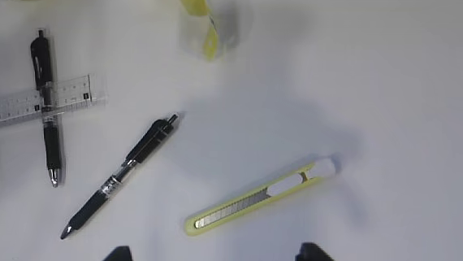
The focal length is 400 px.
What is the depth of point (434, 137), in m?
0.287
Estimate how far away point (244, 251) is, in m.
0.315
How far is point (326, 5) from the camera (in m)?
0.315
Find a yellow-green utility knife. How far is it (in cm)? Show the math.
Pixel: (312, 173)
Edges: (185, 229), (334, 163)
Size in the image = √((334 - 185)² + (229 - 163)²) = 163 px
Actual size ≈ 12.7 cm
Depth = focal length × actual size / size in the image = 400 × 12.7 / 163 = 31.2 cm
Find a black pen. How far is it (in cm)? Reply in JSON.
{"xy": [41, 55], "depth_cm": 37.0}
